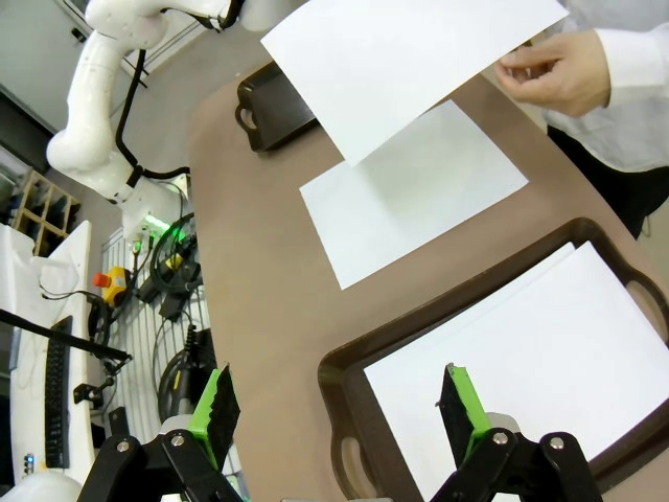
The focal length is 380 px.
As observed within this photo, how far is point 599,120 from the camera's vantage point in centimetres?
47.2

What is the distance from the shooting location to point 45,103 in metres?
3.361

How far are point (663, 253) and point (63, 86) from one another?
215.38 inches

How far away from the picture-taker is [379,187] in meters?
0.556

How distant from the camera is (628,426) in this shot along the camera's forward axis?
287 millimetres

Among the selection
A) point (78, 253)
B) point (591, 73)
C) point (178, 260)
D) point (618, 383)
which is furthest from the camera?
point (78, 253)

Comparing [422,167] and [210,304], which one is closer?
[422,167]

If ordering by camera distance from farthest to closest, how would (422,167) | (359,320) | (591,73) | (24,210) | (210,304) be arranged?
(24,210) → (210,304) → (422,167) → (359,320) → (591,73)

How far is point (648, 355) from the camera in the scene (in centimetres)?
30.4

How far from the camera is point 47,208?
272.1 centimetres

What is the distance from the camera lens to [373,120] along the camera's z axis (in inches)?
13.02

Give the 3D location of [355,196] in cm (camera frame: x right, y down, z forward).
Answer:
(2.9, -10.0, 56.8)

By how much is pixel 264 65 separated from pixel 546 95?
2.319 ft

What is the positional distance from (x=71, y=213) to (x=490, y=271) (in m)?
3.875

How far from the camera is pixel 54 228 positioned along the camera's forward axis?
2.673 metres

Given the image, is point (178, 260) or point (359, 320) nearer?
point (359, 320)

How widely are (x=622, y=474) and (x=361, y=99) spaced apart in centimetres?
46.6

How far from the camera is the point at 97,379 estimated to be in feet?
2.788

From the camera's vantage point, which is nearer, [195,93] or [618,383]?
[618,383]

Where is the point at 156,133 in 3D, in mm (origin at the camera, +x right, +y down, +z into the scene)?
(-1594, -1136, 2936)

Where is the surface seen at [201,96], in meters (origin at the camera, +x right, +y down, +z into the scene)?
(-1.152, -1.402, 2.851)

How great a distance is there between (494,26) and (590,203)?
0.266 metres

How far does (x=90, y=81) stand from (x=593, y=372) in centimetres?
96.5
